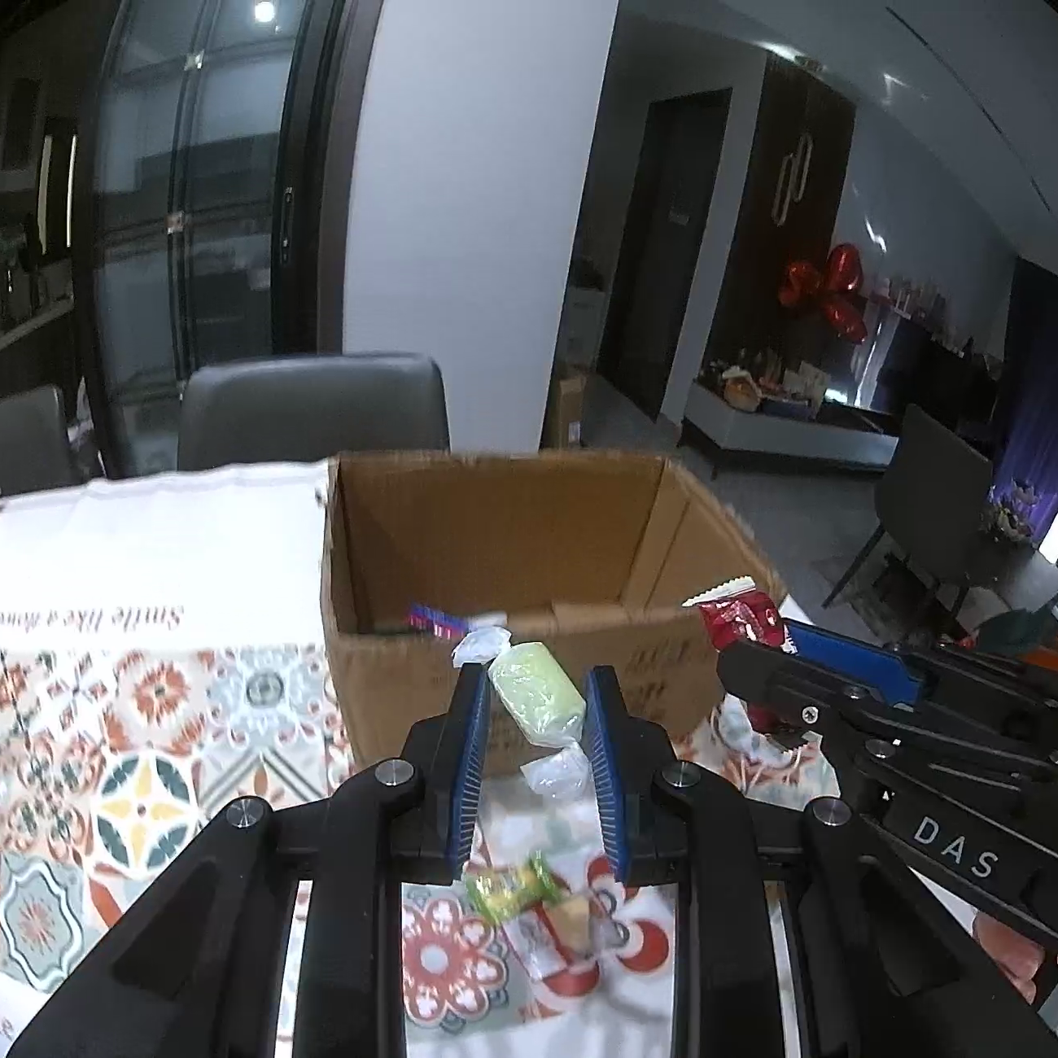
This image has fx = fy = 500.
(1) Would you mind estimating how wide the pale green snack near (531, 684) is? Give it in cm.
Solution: The pale green snack near (531, 684): about 1.7 centimeters.
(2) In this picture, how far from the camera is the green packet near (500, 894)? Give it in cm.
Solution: The camera is 22.5 centimeters from the green packet near (500, 894).
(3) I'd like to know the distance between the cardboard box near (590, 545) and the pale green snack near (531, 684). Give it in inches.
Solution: ~10.2 inches
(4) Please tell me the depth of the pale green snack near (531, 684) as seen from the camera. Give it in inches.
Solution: The depth is 4.9 inches.
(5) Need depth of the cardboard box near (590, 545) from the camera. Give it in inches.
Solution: I'd estimate 14.8 inches.
